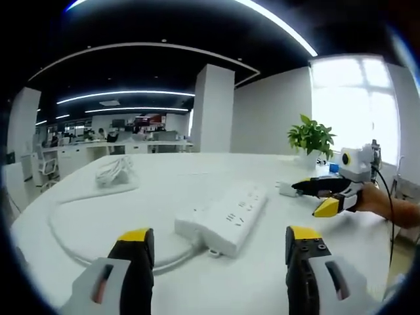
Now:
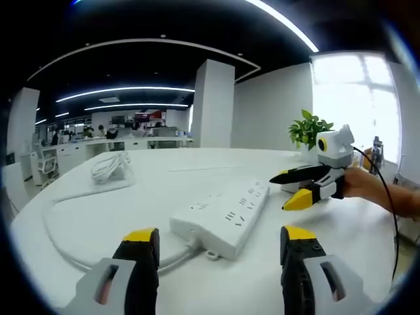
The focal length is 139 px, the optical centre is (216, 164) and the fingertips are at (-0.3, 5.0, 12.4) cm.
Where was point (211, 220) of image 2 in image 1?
[213, 221]
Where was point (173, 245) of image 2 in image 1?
[176, 244]
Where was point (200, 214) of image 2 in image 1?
[203, 216]
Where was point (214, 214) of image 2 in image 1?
[216, 216]
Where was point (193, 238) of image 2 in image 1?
[196, 237]
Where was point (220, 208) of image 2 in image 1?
[221, 210]
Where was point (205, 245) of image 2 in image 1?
[207, 243]
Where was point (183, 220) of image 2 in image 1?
[187, 221]
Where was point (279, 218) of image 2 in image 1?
[276, 219]
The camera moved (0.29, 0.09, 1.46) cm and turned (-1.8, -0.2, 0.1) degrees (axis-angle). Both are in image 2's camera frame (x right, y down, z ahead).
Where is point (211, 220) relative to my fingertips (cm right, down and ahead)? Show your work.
Same point in image 1: (213, 221)
Lens distortion: small
Without the rotation = (213, 221) rotated by (1.8, 0.2, -0.1) degrees = (214, 216)
Parallax in y = 216 - 220 = -4 px, too small to triangulate
Depth by eye: about 14.8 cm
Right of the camera: about -0.5 cm
Down from the camera: about 6.3 cm
From the fingertips = (right, down, depth) - fingertips = (-0.5, 6.3, 14.8) - (-0.3, 5.0, 12.4) = (-0.2, 1.3, 2.4) cm
Would closing now pinch that exact spot? no
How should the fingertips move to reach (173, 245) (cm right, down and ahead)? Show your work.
Same point in image 1: (176, 244)
Lens distortion: too large to triangulate
Depth by eye: about 13.9 cm
Right of the camera: about -5.0 cm
Down from the camera: about 9.6 cm
From the fingertips = (right, down, depth) - fingertips = (-5.0, 9.6, 13.9) - (-0.3, 5.0, 12.4) = (-4.7, 4.6, 1.5) cm
Would closing now pinch that exact spot? no
